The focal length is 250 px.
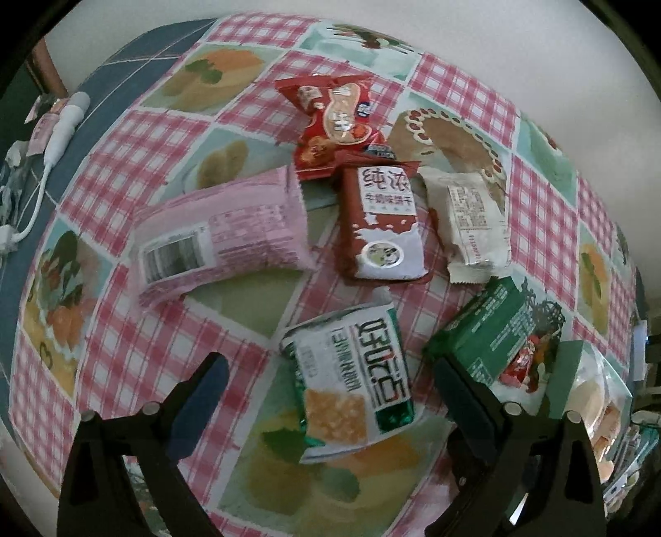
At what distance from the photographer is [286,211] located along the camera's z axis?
0.389 feet

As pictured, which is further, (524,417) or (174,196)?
(174,196)

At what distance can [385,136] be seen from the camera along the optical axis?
0.168 m

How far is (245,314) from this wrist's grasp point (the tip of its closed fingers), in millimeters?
48

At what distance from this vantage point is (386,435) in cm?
10.1

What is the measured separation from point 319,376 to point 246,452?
0.070 m

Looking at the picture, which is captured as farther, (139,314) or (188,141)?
(188,141)

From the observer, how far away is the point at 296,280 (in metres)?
0.138

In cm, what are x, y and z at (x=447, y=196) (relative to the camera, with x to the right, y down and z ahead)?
(7.5, -5.5, 14.2)

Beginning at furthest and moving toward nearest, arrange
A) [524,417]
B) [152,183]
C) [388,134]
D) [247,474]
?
1. [388,134]
2. [152,183]
3. [247,474]
4. [524,417]

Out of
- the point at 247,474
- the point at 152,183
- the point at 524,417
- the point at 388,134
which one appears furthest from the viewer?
the point at 388,134

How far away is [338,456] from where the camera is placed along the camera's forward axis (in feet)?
0.331

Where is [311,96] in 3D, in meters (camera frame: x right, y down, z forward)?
(-0.010, -0.108, 0.118)

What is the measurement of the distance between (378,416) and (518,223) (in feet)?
0.621

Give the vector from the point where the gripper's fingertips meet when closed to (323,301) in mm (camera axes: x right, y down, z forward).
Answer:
(-3, -25, 7)

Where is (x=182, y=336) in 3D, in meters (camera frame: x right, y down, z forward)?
(-0.083, 0.030, 0.124)

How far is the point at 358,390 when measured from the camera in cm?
10.6

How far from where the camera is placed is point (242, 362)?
12.6 cm

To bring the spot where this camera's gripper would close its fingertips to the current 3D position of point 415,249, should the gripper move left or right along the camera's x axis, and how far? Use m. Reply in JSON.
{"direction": "right", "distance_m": 0.044}

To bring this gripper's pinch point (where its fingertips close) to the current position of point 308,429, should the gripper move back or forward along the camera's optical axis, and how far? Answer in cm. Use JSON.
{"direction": "back", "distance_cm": 2.9}

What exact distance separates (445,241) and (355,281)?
64mm

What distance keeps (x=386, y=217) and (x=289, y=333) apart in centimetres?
7.5

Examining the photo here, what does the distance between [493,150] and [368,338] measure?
21.2 centimetres

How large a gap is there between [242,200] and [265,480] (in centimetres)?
15.3

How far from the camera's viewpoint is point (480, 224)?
0.458ft

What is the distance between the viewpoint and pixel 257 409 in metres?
0.121

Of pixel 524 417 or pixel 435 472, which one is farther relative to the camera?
pixel 435 472
